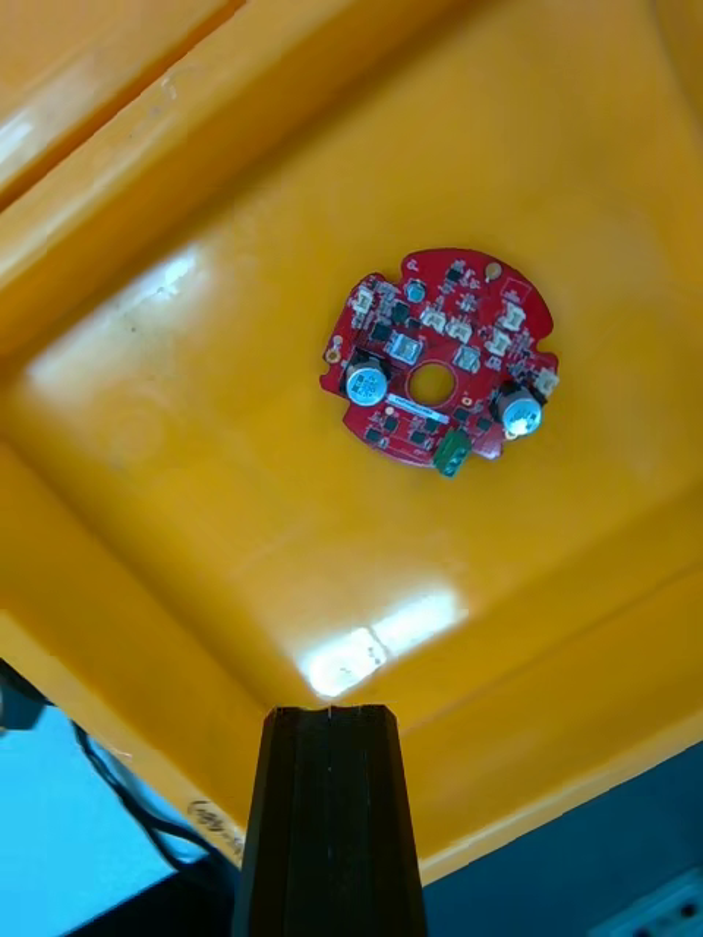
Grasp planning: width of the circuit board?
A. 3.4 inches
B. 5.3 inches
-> A. 3.4 inches
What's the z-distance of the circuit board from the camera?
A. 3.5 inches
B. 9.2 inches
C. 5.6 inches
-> B. 9.2 inches
